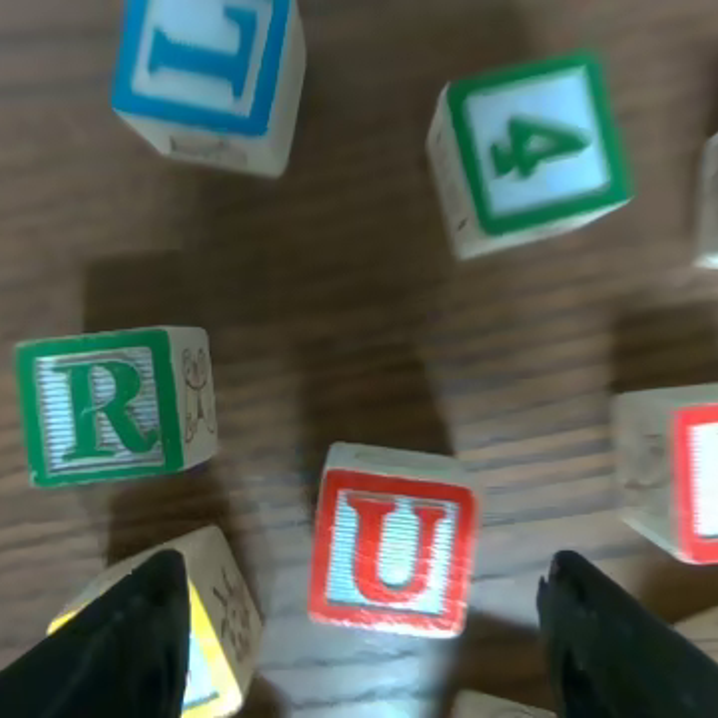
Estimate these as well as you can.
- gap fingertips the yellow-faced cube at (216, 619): 4.6 centimetres
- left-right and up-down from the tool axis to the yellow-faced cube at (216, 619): 2.7 centimetres left / 3.0 centimetres down
